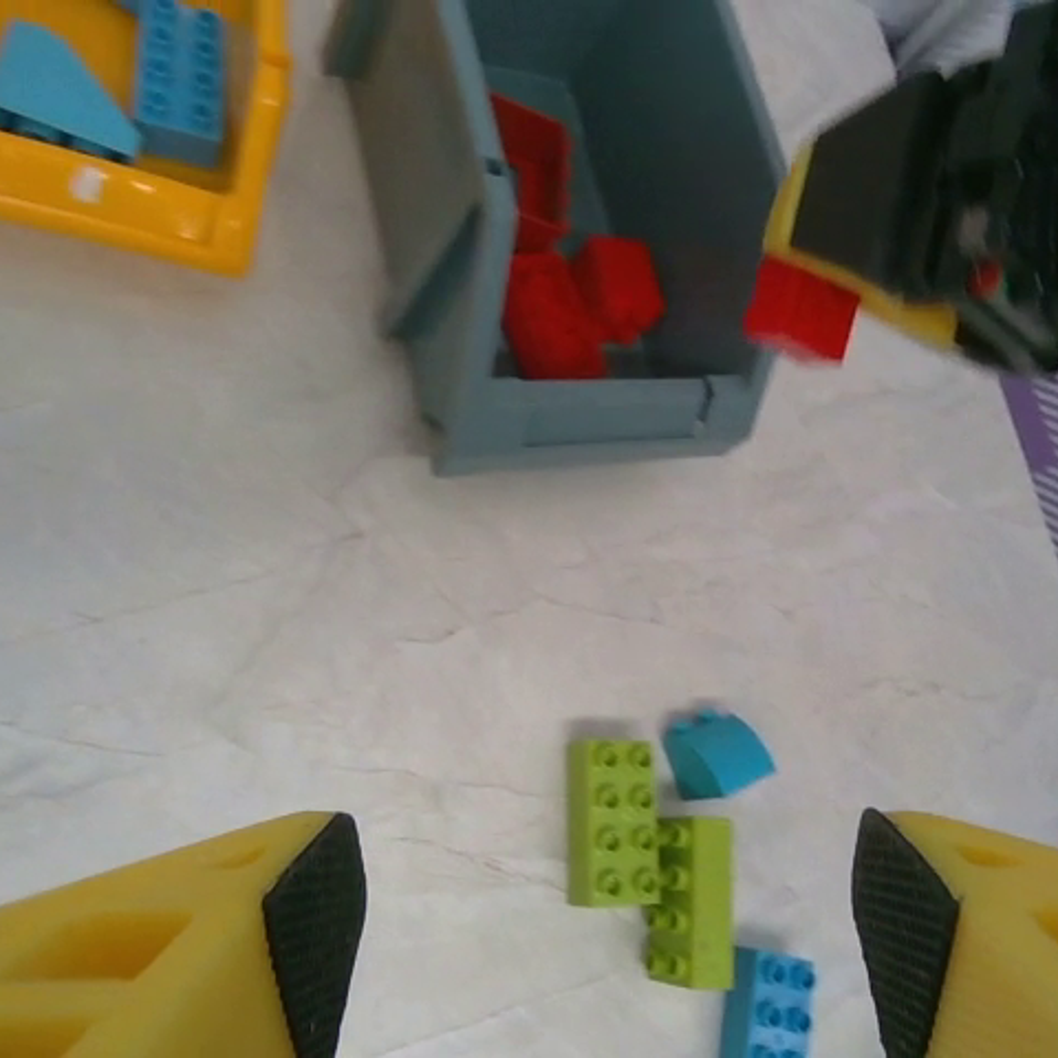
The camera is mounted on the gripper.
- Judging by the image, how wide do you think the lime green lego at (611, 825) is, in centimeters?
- ~3.5 centimeters.
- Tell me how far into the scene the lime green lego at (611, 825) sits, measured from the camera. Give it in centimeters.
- ~34.2 centimeters.
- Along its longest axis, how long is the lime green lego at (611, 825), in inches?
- ~2.4 inches.
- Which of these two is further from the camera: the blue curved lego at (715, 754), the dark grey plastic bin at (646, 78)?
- The dark grey plastic bin.
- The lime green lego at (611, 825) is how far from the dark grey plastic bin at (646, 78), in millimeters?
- ~352 millimeters.
